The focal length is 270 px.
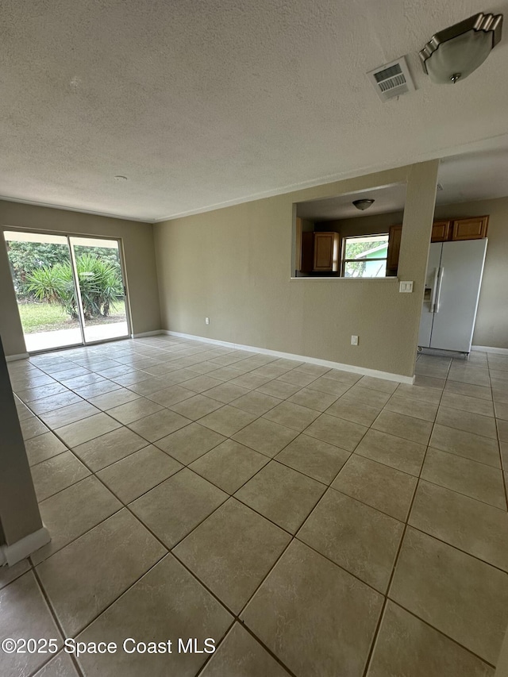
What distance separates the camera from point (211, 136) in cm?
232

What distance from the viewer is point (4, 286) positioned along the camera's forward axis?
4.12m

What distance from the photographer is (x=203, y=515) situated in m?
1.48

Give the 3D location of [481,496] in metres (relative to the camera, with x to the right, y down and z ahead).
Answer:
(1.34, 0.93, 1.58)

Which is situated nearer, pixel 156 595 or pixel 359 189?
pixel 156 595

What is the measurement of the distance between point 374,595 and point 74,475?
1824 mm

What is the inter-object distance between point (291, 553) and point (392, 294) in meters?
2.88

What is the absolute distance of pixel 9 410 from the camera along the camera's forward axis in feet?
3.75

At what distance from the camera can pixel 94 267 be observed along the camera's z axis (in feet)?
17.1

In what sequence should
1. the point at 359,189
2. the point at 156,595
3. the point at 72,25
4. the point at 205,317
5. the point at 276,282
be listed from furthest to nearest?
the point at 205,317, the point at 276,282, the point at 359,189, the point at 72,25, the point at 156,595

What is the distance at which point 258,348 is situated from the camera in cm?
462

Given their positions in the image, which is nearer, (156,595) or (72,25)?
(156,595)

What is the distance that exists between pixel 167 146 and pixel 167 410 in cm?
248

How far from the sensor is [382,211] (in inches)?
191

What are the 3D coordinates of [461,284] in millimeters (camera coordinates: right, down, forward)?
(3125, -812, 4062)

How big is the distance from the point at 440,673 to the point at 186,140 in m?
3.42

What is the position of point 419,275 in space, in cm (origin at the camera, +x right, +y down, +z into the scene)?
(184, -71, 300)

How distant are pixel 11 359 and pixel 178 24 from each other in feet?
16.1

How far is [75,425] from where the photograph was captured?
7.78 feet

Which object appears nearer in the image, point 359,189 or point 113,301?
point 359,189

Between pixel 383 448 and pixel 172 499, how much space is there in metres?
1.52

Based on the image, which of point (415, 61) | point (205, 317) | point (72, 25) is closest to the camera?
point (72, 25)

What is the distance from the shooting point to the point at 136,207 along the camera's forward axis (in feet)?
15.4
